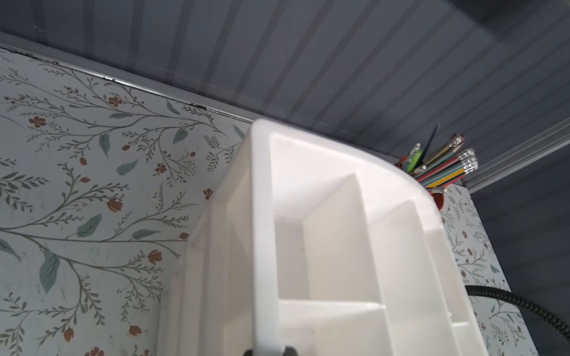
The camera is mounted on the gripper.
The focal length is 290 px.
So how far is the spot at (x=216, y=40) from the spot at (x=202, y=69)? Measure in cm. 5 centimeters
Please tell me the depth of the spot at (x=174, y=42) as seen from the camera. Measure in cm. 43 centimeters
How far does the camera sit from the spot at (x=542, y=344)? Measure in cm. 65 centimeters
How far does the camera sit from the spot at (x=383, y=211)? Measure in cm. 22 centimeters
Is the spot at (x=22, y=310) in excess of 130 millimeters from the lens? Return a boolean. True
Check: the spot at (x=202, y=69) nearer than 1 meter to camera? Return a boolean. True
